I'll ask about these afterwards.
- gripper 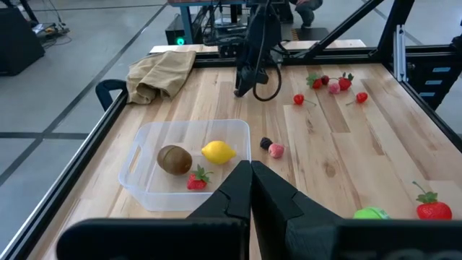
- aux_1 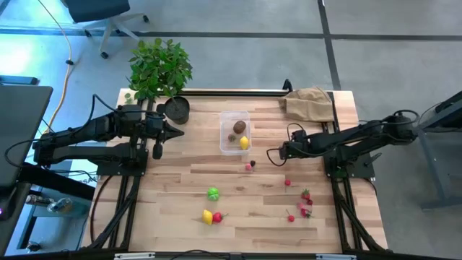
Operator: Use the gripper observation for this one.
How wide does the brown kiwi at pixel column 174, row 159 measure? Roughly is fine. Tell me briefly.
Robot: 0.06 m
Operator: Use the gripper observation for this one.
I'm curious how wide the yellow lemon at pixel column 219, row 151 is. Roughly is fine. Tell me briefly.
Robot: 0.05 m wide.
